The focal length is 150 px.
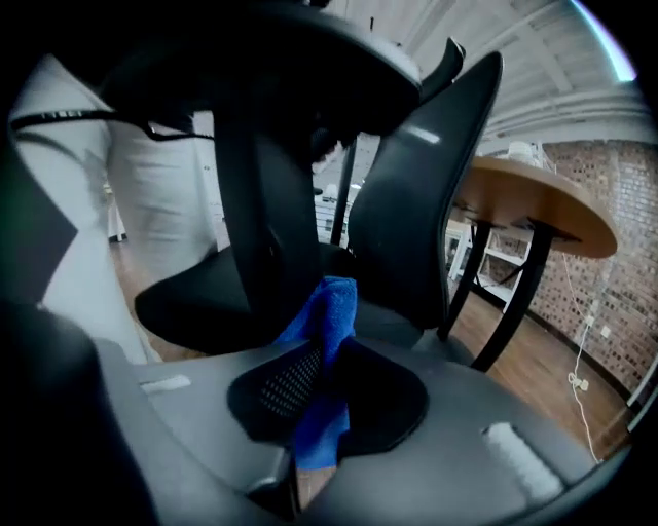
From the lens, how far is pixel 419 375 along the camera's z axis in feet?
0.16

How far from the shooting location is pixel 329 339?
0.315ft

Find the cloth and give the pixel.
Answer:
(330, 307)

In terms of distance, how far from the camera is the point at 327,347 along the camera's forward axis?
0.308 ft
